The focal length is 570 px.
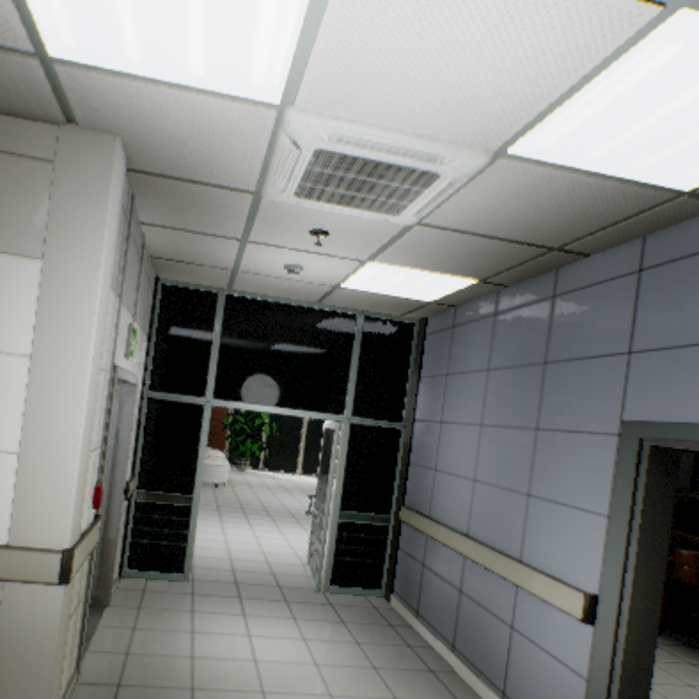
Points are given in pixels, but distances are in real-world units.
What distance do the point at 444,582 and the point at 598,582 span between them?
202 centimetres

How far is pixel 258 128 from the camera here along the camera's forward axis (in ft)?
9.09

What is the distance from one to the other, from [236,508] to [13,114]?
9266 millimetres

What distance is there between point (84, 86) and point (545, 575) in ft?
12.6

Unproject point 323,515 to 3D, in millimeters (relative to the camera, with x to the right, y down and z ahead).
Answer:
(-321, 1960, 6451)

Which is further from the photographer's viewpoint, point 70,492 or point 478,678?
point 478,678

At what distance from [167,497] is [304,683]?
8.91ft

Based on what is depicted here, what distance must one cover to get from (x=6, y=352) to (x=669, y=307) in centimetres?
354

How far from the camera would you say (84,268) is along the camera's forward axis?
2830 millimetres

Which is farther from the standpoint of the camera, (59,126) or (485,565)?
(485,565)

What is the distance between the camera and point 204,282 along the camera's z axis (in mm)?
6128

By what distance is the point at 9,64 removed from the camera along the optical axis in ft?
7.85

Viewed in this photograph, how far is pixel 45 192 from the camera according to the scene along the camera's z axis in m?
2.84

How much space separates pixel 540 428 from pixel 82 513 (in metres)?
3.17

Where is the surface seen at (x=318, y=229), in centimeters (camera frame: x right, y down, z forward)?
(-24, -80, 408)

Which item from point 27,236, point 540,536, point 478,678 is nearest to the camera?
point 27,236

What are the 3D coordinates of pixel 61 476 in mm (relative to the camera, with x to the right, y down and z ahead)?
(-1478, 651, 2689)

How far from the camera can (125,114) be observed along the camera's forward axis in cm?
273

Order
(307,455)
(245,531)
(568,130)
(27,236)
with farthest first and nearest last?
(307,455) → (245,531) → (27,236) → (568,130)

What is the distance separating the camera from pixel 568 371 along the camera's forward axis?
4.11 meters

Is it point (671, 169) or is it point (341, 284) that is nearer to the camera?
point (671, 169)

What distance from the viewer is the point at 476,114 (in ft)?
8.31

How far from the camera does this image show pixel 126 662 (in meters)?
3.80
